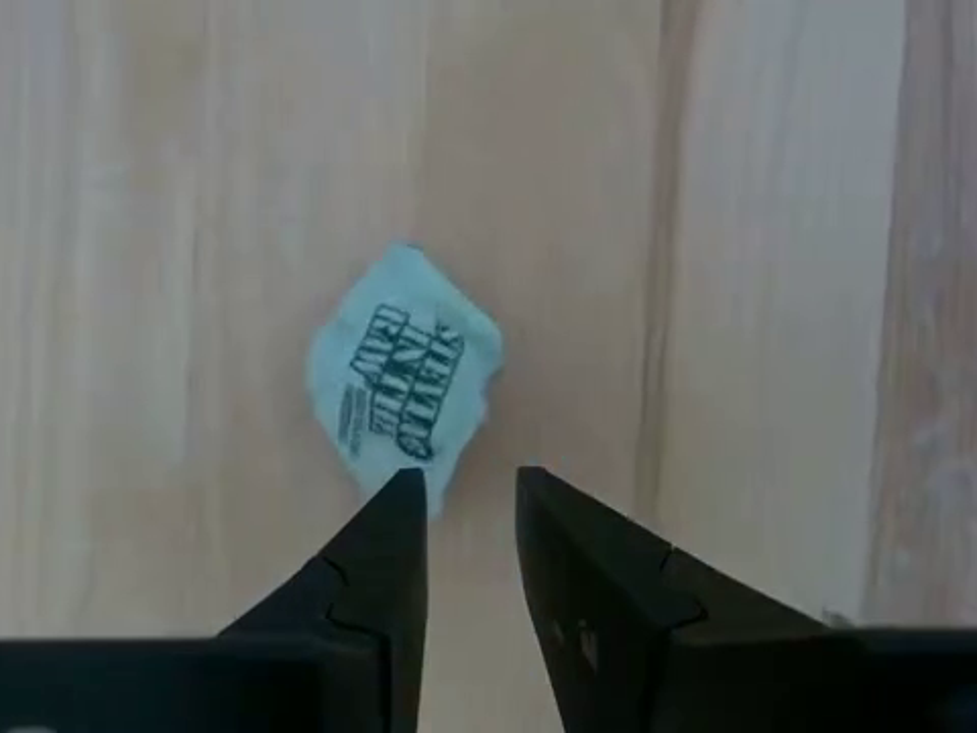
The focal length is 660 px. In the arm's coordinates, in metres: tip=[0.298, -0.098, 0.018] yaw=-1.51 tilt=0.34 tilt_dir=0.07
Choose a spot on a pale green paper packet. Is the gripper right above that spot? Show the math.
Pale green paper packet: pixel (406, 353)
Where the gripper would land: (451, 458)
Gap right in the picture ≈ -0.010 m
Gap up in the picture ≈ 0.023 m
Picture right, in the arm's axes = (cos(yaw), sin(yaw)) = (cos(-1.51), sin(-1.51)) = (0.061, -0.998)
Picture up, in the arm's axes = (-sin(yaw), cos(yaw)) = (0.998, 0.061)
Move = gap right × picture right + gap up × picture up = -0.010 × (0.061, -0.998) + 0.023 × (0.998, 0.061) = (0.022, 0.011) m
Goal = tip + move = (0.298, -0.098) + (0.022, 0.011) = (0.320, -0.087) m
Distance to move = √(0.022² + 0.011²) = 0.025 m
Lined up (within 0.02 m)? 0.025 ≥ 0.02, so no
